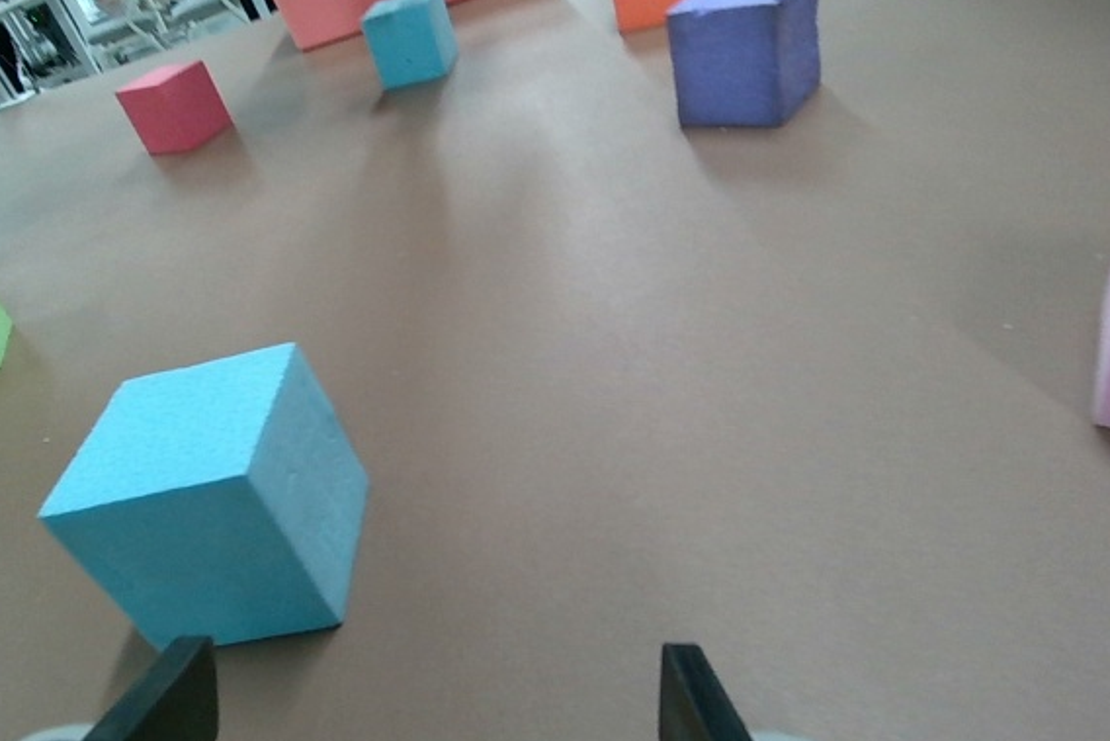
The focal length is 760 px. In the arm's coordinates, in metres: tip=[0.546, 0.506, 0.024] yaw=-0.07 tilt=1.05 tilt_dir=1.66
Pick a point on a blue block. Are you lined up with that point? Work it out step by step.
Blue block: at (210, 497)
Going straight down, the gripper lands at: (489, 733)
Gap right in the image ~ -0.055 m
Gap up in the image ~ 0.039 m
Image right, in the arm's axes = (cos(yaw), sin(yaw)) = (cos(-0.07), sin(-0.07)) = (0.998, -0.070)
Image up, in the arm's axes = (-sin(yaw), cos(yaw)) = (0.070, 0.998)
Move = gap right * image right + gap up * image up = -0.055 * (0.998, -0.070) + 0.039 * (0.070, 0.998) = (-0.052, 0.043) m
Goal = tip + move = (0.546, 0.506) + (-0.052, 0.043) = (0.494, 0.549) m
Length of the move = sqrt((-0.052)**2 + 0.043**2) = 0.067 m
Lined up (within 0.02 m)? 0.067 >= 0.02, so no
